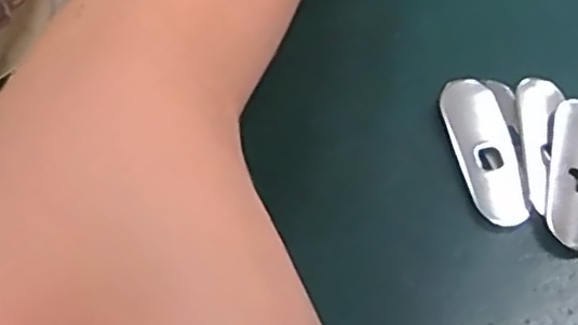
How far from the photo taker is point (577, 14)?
244 mm

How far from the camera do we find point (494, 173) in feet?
0.714

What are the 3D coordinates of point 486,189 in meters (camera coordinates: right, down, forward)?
(0.061, 0.008, 0.216)

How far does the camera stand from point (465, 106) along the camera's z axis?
22.8 centimetres

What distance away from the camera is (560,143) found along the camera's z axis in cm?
22.0

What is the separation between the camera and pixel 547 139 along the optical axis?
0.220 m

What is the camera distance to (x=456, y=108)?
228 millimetres

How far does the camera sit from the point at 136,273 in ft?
0.341

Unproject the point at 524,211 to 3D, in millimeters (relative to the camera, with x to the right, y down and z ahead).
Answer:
(72, 15, 214)

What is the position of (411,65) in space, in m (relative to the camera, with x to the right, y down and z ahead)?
(0.042, -0.033, 0.237)

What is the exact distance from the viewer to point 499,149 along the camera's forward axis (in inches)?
8.75

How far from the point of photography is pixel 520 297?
20.5cm
